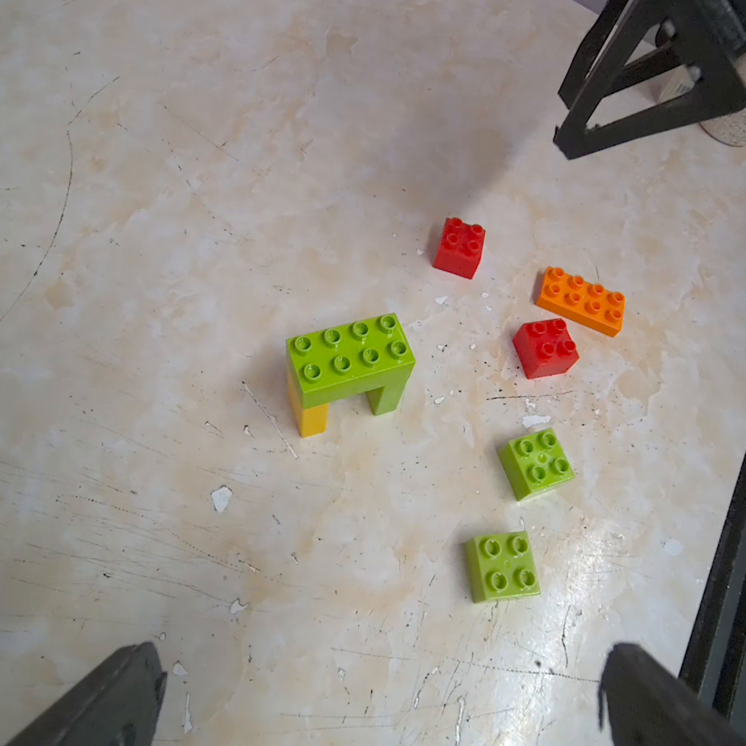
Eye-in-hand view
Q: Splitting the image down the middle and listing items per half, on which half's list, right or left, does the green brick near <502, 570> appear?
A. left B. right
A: B. right
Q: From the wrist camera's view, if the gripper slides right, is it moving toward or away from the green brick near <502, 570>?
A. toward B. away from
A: A. toward
